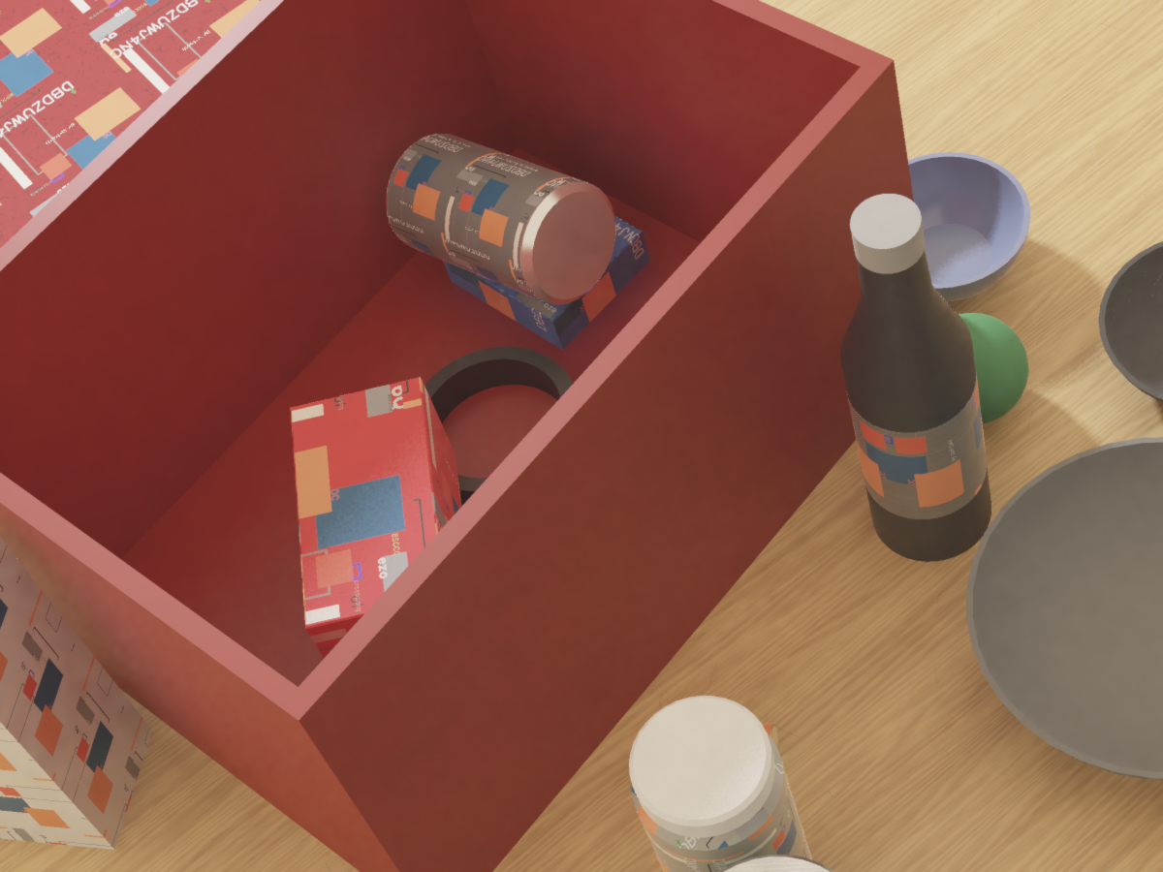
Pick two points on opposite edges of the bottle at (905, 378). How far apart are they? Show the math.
Real size ≈ 5.9 cm
Edge pixels: (846, 390), (974, 365)
Size in the image = √((974 - 846)² + (390 - 365)²) = 130 px
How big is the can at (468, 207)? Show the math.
Real size ≈ 13.2 cm
Edge pixels: (390, 180), (610, 257)
Size in the image = √((610 - 390)² + (257 - 180)²) = 233 px
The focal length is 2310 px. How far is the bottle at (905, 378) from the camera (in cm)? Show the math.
Depth = focal length × real size / size in the image = 2310 × 5.9 / 130 = 104.8 cm
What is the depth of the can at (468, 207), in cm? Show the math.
Depth = focal length × real size / size in the image = 2310 × 13.2 / 233 = 130.9 cm
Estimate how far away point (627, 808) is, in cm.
110.4
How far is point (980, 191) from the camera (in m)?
1.24
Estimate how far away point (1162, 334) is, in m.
1.19
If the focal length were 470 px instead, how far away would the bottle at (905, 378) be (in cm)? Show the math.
Depth = focal length × real size / size in the image = 470 × 5.9 / 130 = 21.3 cm
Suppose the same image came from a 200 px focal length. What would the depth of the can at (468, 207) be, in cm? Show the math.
Depth = focal length × real size / size in the image = 200 × 13.2 / 233 = 11.3 cm
